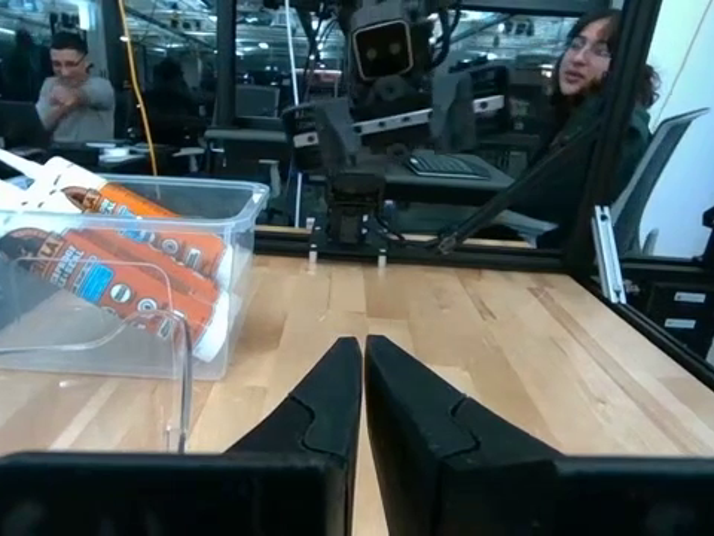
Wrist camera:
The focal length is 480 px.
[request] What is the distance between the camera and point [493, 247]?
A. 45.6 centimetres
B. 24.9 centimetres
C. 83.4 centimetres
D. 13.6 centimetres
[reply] C
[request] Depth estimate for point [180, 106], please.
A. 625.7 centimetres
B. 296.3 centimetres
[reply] B
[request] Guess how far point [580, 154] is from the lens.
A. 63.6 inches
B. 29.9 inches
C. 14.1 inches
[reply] B
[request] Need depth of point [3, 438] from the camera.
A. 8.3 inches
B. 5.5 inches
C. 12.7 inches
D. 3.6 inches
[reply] C
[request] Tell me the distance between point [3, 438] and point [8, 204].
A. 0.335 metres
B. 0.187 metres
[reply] B
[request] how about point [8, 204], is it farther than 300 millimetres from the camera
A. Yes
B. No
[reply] A
